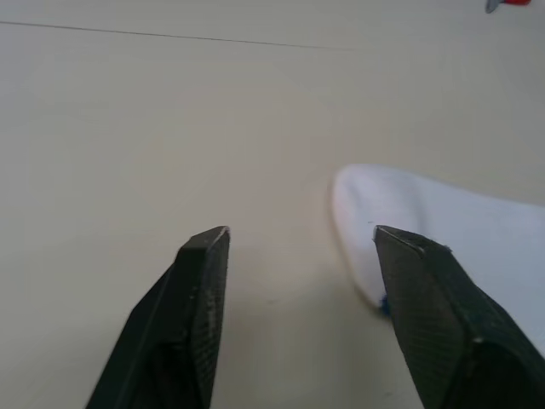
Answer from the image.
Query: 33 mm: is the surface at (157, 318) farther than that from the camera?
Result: yes
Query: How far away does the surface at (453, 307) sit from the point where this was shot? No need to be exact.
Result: 60 mm
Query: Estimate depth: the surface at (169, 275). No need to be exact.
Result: 68 mm
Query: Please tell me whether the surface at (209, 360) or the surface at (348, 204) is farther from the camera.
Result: the surface at (348, 204)
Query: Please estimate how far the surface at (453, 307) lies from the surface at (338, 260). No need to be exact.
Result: 70 mm
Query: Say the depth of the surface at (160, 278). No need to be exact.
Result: 70 mm
